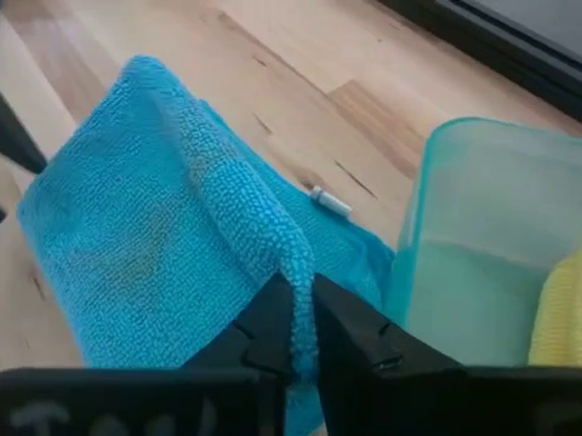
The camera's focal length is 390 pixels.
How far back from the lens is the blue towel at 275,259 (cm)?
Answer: Its depth is about 10.2 cm.
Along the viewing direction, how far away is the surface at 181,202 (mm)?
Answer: Depth: 130 mm.
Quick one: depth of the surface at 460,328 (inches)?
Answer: Depth: 6.4 in.
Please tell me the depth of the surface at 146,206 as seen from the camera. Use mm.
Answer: Depth: 134 mm.
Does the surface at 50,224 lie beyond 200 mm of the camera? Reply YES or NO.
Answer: NO
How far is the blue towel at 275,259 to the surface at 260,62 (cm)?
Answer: I get 18.8 cm.
